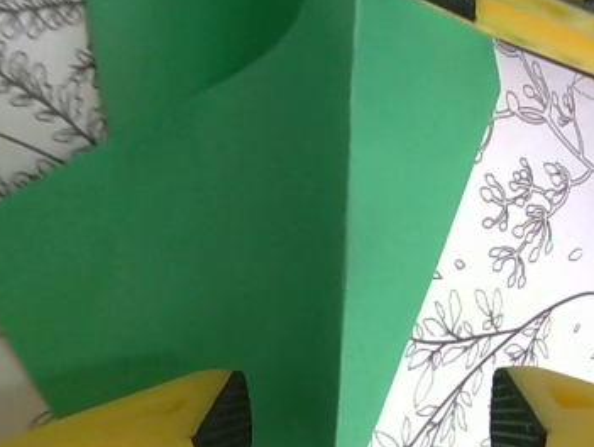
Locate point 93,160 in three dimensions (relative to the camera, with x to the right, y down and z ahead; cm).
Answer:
(-2.8, -0.9, 9.4)

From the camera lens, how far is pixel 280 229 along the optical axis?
96 millimetres

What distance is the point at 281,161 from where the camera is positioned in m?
0.093

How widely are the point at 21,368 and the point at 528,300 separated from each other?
11.6 cm

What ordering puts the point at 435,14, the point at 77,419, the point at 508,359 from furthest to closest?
the point at 508,359
the point at 435,14
the point at 77,419

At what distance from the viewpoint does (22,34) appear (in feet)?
0.292

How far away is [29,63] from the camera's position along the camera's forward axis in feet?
0.294

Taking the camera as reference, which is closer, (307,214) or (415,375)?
(307,214)

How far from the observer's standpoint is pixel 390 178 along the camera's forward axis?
0.424 ft

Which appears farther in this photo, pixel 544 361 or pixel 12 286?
pixel 544 361

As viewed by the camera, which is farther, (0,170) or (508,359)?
(508,359)

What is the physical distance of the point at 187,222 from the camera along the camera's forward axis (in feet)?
0.317

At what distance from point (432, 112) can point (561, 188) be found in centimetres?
5.4

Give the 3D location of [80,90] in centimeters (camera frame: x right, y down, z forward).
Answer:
(-3.0, -1.9, 9.4)

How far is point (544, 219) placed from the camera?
0.163m

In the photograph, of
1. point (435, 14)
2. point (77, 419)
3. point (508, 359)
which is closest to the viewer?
point (77, 419)

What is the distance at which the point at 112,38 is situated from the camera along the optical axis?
9.4 centimetres

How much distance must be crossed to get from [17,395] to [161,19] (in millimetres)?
55

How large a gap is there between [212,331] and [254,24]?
0.152 feet

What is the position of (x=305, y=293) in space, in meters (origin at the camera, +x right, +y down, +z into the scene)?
(0.001, 0.010, 0.098)

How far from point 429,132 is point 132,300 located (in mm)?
70

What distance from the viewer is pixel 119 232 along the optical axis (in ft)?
0.312

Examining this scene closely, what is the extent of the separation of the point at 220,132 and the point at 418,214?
0.180ft
